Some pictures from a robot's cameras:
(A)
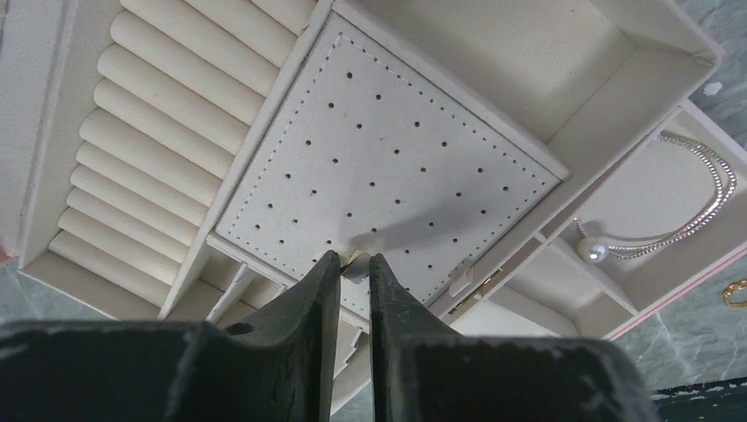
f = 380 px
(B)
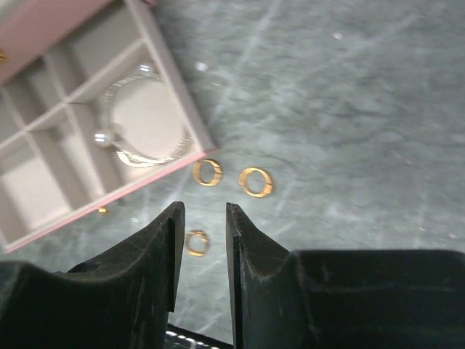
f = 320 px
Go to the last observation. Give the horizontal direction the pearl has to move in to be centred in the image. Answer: Right.
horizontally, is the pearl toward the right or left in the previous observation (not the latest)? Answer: Right.
